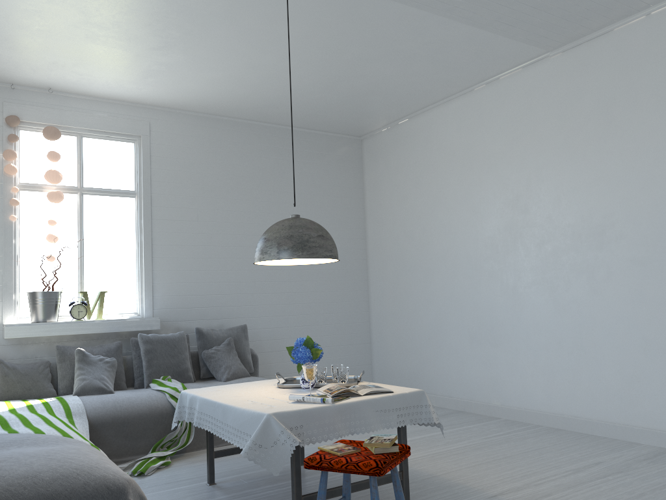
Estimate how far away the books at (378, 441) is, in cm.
288.1
